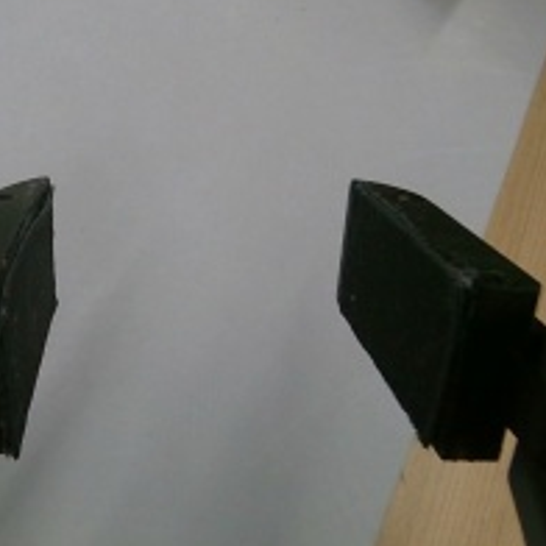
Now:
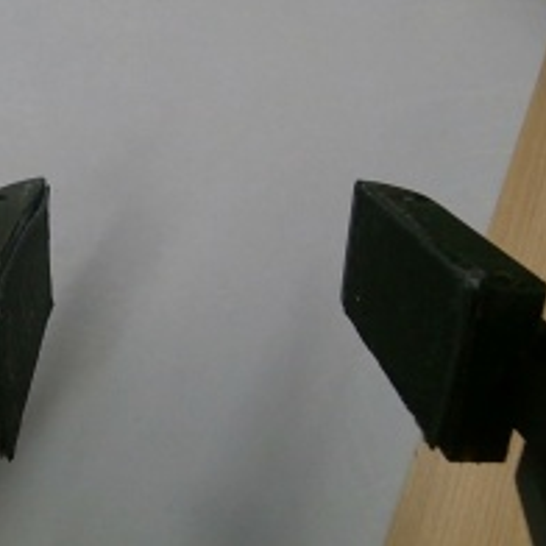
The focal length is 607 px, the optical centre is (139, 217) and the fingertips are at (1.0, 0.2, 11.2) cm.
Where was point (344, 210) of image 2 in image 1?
[339, 213]
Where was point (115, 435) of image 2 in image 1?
[119, 443]
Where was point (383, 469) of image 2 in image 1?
[376, 471]
